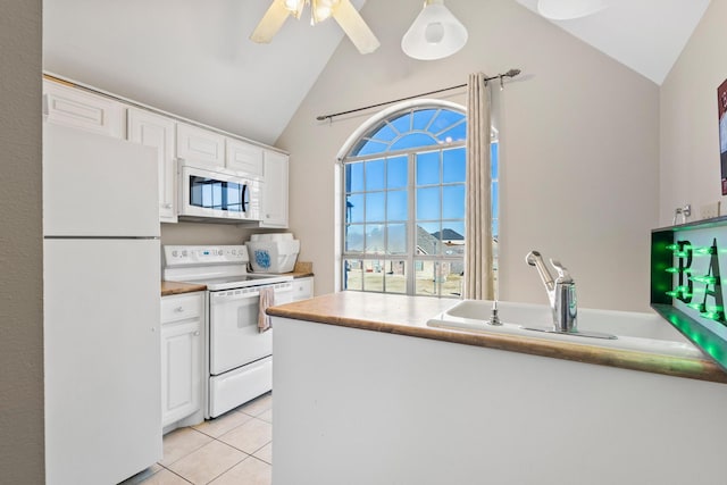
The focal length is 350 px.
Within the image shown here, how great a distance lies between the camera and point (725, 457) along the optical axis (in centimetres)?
78

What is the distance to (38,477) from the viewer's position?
0.49 meters

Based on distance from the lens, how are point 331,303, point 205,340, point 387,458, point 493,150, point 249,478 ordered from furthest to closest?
point 493,150 → point 205,340 → point 249,478 → point 331,303 → point 387,458

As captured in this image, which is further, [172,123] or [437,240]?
[437,240]

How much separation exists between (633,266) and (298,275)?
8.51ft

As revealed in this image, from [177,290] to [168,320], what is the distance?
0.63 feet

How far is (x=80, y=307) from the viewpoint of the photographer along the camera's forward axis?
5.13 feet

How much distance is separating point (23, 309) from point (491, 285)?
98.5 inches

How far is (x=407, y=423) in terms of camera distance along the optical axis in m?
1.16

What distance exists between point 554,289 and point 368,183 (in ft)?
8.20

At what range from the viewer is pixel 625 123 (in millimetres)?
2217

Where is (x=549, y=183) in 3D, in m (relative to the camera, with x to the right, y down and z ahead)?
(1.32, -0.42, 2.46)

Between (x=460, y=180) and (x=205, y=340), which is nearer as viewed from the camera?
(x=205, y=340)

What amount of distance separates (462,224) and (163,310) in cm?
234

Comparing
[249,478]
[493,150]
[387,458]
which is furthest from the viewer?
[493,150]

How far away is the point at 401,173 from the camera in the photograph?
332cm

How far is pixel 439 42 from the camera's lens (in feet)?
5.94

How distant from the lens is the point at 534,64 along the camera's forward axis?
2512 millimetres

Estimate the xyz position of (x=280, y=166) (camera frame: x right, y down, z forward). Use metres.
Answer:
(-0.87, -0.79, 3.59)

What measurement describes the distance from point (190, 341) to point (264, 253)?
1254 mm

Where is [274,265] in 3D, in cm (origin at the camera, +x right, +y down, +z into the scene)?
(-86, 22, 334)

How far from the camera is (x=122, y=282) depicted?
171cm

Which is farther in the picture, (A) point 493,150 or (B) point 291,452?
(A) point 493,150
